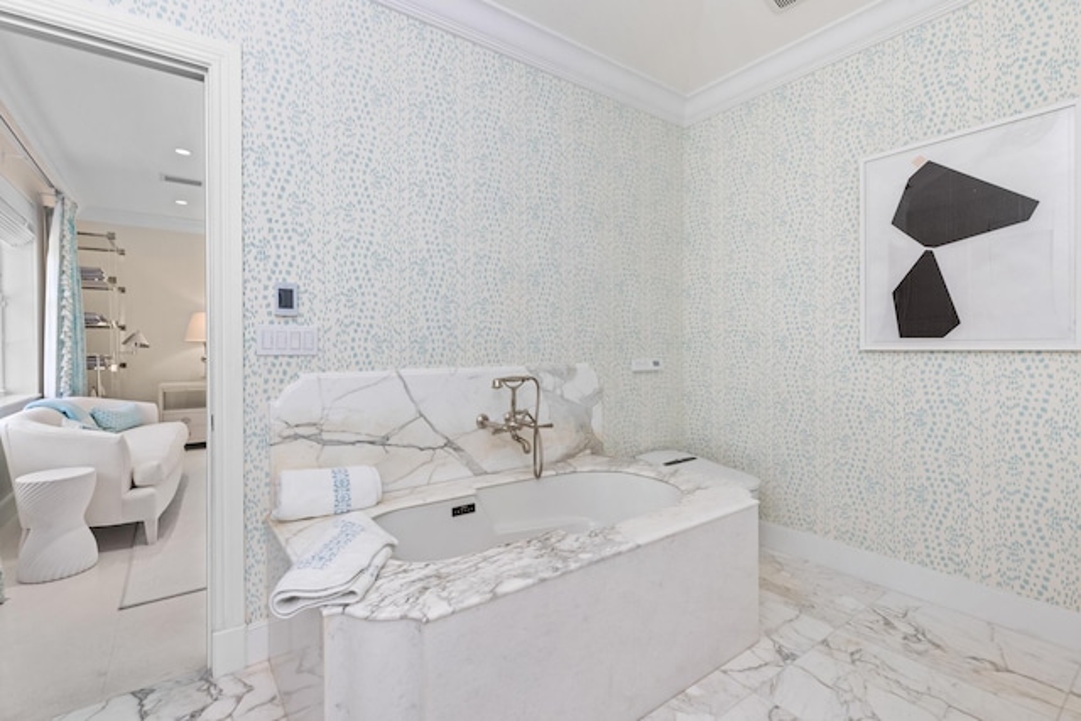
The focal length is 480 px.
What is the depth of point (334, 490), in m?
1.675
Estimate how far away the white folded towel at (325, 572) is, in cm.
114.6
